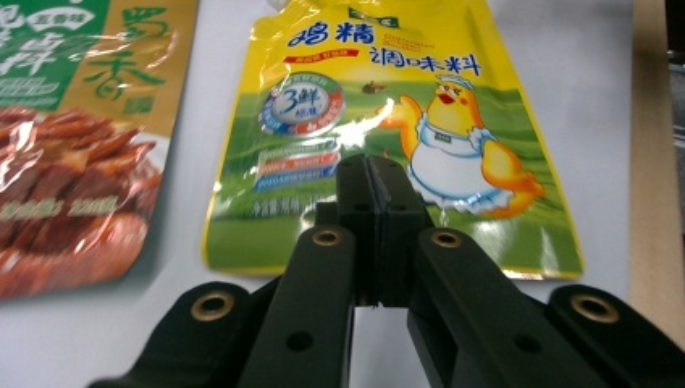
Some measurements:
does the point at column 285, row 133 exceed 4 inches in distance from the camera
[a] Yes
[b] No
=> a
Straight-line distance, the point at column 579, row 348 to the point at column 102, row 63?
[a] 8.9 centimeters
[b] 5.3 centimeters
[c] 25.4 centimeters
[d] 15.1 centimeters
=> c
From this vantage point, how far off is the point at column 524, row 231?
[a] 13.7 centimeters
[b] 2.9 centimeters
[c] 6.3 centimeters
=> a
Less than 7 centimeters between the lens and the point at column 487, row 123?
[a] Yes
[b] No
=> b
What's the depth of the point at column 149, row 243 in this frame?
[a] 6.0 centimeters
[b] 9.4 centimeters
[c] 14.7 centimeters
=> c
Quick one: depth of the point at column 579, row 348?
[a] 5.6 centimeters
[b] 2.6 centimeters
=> a
